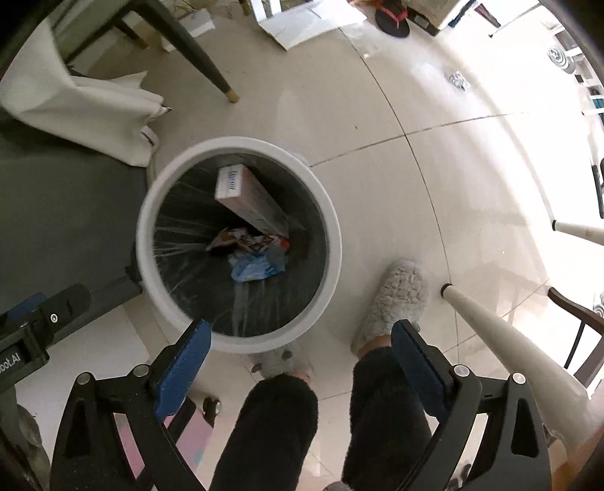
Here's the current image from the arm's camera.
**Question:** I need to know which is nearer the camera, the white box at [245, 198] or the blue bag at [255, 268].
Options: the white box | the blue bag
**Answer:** the white box

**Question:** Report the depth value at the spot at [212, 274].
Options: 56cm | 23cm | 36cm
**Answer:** 36cm

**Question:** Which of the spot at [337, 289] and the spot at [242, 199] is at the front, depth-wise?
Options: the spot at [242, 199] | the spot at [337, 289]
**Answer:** the spot at [242, 199]

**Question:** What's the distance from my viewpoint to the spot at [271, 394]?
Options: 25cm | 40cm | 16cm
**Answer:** 40cm

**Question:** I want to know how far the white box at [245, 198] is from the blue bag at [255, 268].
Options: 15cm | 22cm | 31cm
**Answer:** 15cm

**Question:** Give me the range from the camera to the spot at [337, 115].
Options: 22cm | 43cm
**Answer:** 43cm

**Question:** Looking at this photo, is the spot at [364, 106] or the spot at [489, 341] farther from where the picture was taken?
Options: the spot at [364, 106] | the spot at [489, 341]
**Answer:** the spot at [364, 106]

